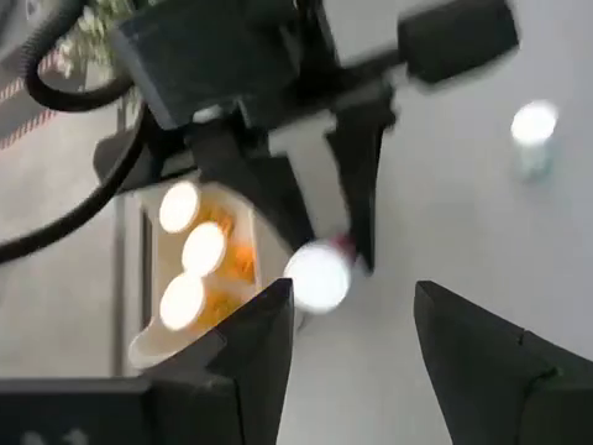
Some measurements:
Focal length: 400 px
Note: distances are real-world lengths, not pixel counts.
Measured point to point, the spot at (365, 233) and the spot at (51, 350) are 216.8cm apart.
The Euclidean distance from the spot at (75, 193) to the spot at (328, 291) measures 236.3cm.
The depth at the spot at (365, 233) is 18.3cm.
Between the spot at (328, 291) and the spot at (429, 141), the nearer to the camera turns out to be the spot at (328, 291).
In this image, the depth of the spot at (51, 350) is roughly 190.9cm.
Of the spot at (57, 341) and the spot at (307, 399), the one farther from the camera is the spot at (57, 341).
